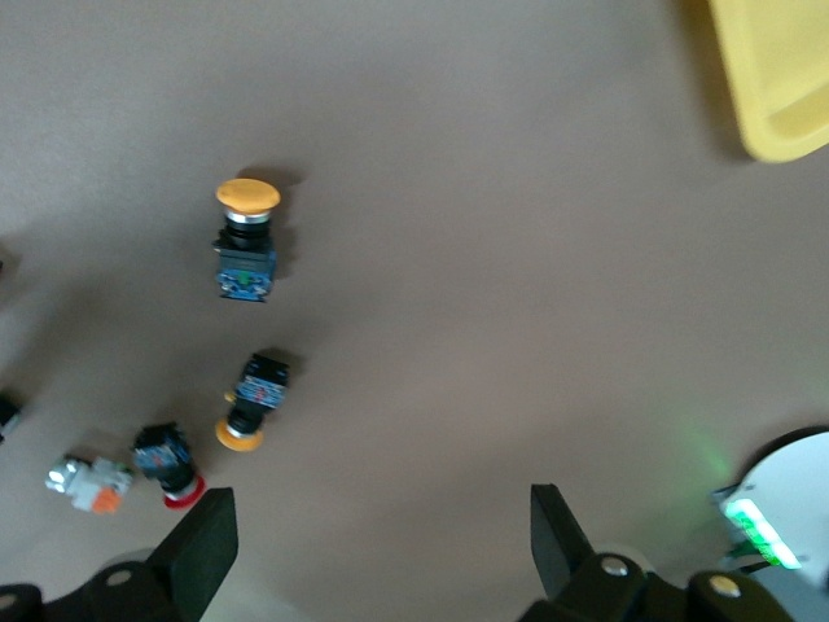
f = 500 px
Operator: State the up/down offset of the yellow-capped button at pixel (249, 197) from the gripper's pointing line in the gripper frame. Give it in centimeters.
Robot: up by 11.4 cm
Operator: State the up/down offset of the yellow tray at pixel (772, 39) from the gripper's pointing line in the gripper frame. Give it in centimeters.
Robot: up by 21.6 cm
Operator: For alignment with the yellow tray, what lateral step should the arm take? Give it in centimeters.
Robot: right by 24.1 cm
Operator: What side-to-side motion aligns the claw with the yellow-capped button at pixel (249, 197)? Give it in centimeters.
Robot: left by 9.4 cm
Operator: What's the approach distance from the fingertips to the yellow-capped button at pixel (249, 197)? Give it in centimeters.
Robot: around 16.8 cm
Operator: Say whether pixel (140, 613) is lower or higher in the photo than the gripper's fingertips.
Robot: lower
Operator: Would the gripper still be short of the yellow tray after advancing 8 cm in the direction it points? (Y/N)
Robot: Y
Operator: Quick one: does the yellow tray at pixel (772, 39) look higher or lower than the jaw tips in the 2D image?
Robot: higher
